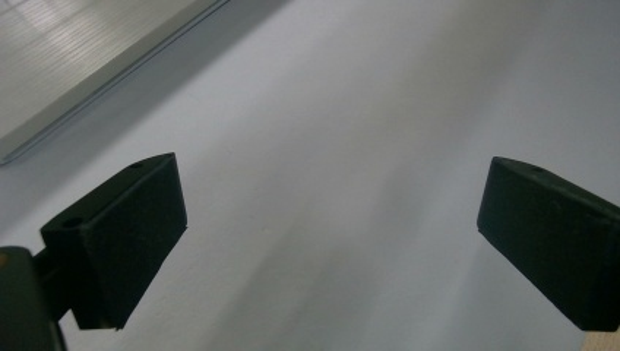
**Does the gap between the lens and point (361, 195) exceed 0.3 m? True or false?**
false

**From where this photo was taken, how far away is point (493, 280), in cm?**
12.9 cm or so.

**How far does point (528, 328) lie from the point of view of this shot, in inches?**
4.7 in, roughly.

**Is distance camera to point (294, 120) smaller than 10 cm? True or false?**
false

